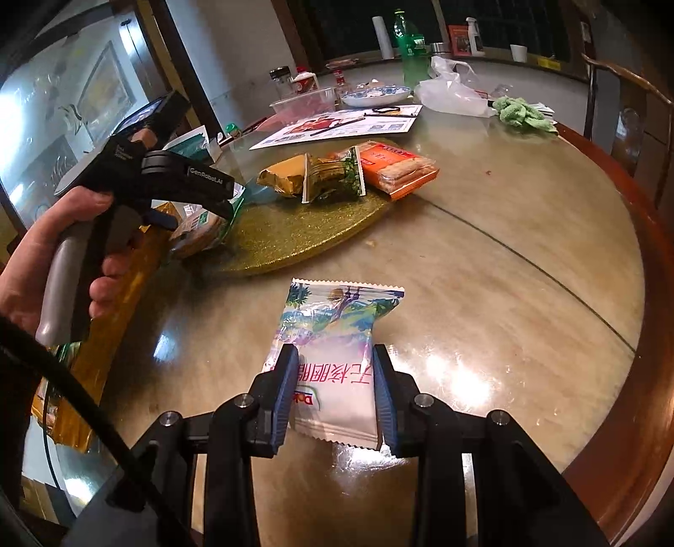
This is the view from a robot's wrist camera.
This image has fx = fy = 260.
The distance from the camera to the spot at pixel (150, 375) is 0.191 m.
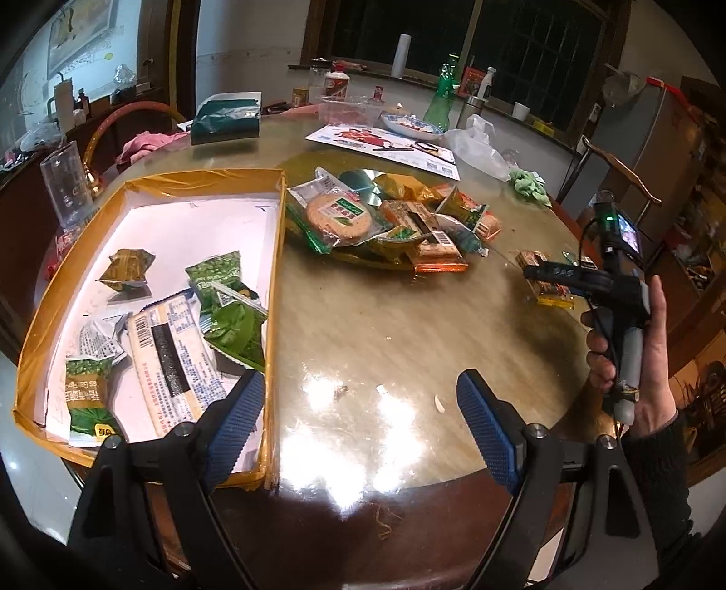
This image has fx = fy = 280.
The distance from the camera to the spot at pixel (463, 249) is 0.308 m.
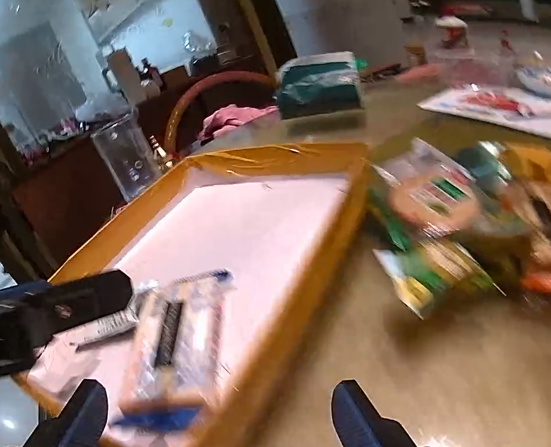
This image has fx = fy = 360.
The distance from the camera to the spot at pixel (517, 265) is 0.193 m.
